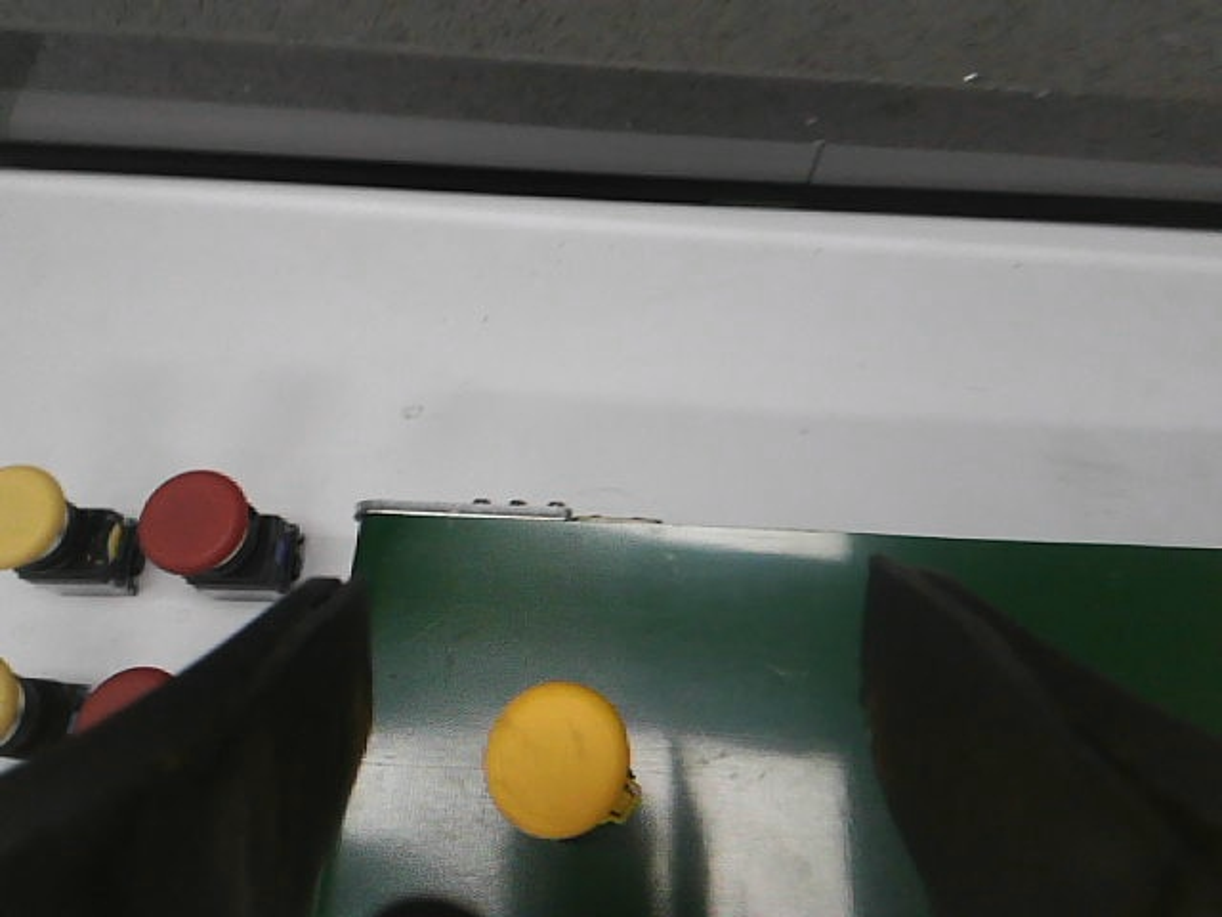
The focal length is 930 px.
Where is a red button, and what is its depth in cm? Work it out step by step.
Pixel: (197, 516)
Edges: (159, 488), (228, 557)
Apparent size = √((228 − 159)² + (557 − 488)²) = 98 px
True size ≈ 3.5 cm
Depth = focal length × true size / apparent size = 930 × 3.5 / 98 = 33.2 cm
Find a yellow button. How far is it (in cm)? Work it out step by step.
Pixel: (31, 495)
Edges: (33, 467), (33, 560)
Apparent size = 560 − 467 = 93 px
True size ≈ 3.3 cm
Depth = focal length × true size / apparent size = 930 × 3.3 / 93 = 33.0 cm
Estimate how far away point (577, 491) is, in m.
0.411
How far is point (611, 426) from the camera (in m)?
0.423
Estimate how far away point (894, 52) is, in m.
0.381
